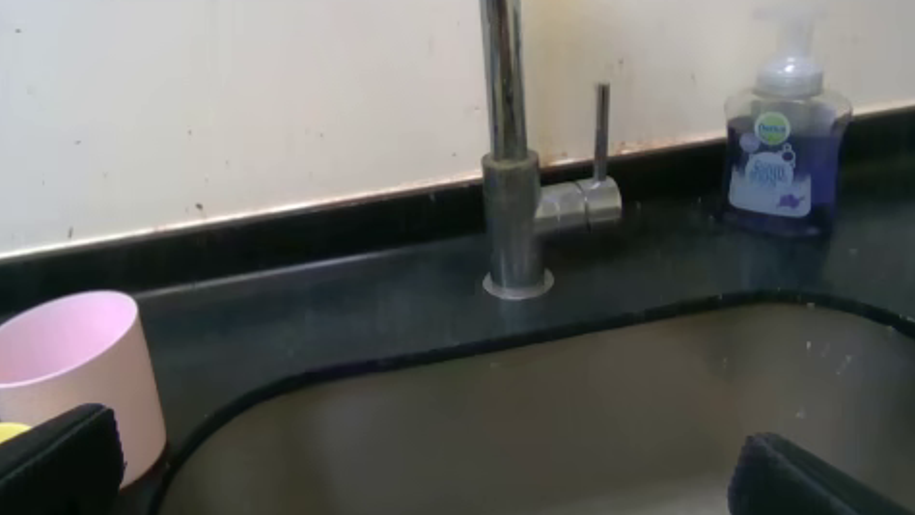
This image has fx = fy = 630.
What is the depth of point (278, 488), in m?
0.40
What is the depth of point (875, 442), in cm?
39.4
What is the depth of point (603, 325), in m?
0.41
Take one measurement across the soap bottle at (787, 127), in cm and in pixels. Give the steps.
True size: about 18.0 cm
Opposite edges: (779, 233), (796, 10)
Apparent size = sqrt((796 - 779)^2 + (233 - 10)^2) = 224 px
